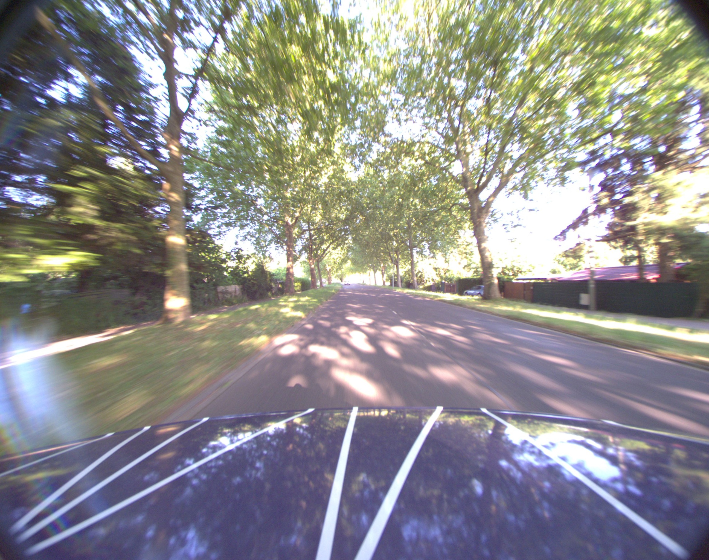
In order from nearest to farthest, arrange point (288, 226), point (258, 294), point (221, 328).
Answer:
1. point (221, 328)
2. point (288, 226)
3. point (258, 294)

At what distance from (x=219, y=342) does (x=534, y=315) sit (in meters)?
12.0

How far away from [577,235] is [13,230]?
914 inches

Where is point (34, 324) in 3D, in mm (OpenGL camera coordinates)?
(-10895, -1406, -8450)

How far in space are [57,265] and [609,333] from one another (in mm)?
14186

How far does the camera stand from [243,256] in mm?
25727

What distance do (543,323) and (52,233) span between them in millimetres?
13955

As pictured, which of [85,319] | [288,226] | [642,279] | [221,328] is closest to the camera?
[221,328]

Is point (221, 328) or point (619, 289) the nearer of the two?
point (221, 328)

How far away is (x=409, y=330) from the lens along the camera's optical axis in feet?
26.1

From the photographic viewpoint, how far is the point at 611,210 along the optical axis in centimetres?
1442

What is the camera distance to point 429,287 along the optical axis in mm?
45231

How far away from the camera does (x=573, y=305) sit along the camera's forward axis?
53.4 feet

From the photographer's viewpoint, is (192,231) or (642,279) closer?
(192,231)

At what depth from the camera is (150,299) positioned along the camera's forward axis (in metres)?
13.0

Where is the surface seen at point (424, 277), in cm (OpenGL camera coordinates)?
(1282, 93, -4661)

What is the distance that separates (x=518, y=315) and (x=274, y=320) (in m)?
9.44

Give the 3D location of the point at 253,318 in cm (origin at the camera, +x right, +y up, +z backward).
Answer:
(-388, -138, -948)

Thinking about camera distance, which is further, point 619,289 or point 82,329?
point 619,289

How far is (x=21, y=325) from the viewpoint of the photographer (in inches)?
320

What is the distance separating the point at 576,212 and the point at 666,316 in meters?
7.10

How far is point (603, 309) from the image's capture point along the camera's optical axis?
47.0ft

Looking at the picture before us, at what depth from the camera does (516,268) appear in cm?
2943
